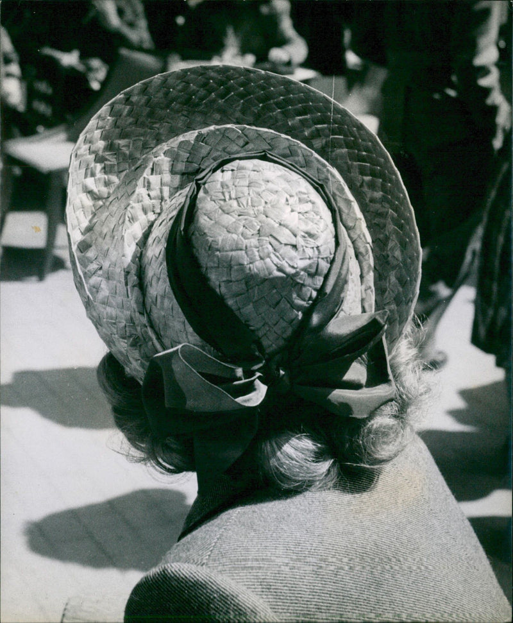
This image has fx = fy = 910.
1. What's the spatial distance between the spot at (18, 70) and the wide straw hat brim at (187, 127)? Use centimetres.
roughly 25.2 centimetres
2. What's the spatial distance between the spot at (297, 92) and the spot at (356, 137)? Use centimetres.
roughly 7.4 centimetres
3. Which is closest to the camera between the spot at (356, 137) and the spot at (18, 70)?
the spot at (356, 137)
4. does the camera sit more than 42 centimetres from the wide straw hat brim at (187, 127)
yes
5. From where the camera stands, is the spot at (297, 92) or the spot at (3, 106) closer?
the spot at (297, 92)
